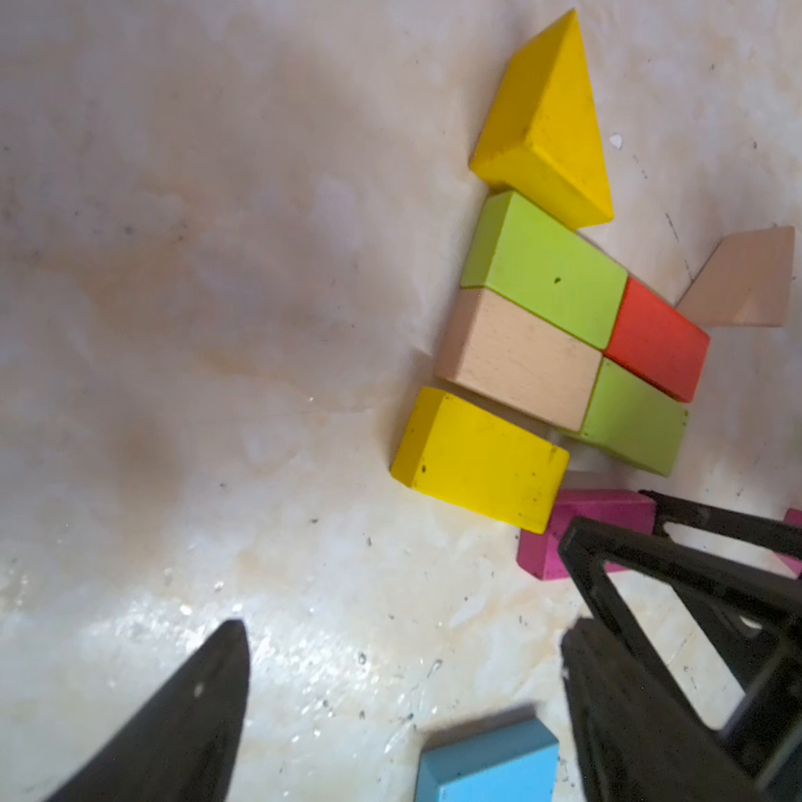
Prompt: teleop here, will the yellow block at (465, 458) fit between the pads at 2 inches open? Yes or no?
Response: Yes.

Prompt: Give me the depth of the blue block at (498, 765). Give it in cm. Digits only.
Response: 17.2

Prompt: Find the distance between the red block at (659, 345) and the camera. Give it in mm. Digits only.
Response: 187

